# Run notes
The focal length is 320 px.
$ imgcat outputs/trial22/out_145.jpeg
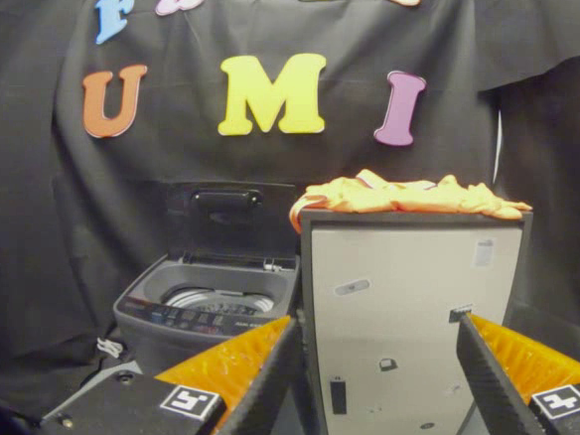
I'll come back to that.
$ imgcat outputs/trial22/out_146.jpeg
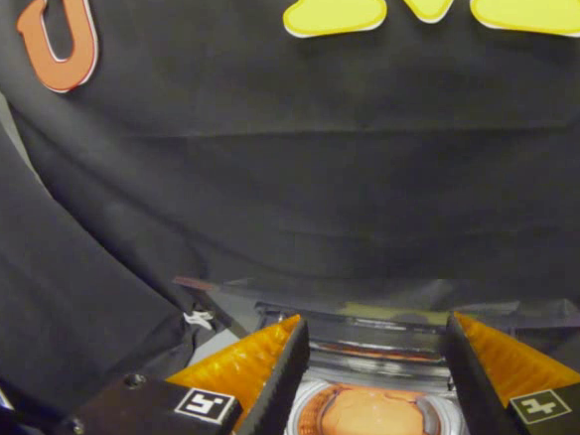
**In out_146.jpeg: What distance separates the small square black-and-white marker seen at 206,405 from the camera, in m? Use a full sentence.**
From where the picture was taken, the small square black-and-white marker seen at 206,405 is about 0.076 meters away.

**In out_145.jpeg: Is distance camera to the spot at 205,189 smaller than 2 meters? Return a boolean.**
true

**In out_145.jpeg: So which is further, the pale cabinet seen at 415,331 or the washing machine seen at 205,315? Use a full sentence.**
Comparing the pale cabinet seen at 415,331 with the washing machine seen at 205,315, the object at greater depth is the washing machine.

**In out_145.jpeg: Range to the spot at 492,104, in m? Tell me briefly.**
The camera depth at the spot at 492,104 is 0.877 meters.

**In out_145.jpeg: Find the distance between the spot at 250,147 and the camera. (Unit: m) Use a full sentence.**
Along the camera's viewing axis, the spot at 250,147 is 1.050 meters out.

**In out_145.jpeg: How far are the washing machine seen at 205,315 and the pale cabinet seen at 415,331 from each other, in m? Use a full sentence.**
A string stretched from the washing machine seen at 205,315 to the pale cabinet seen at 415,331 would measure 0.400 meters.

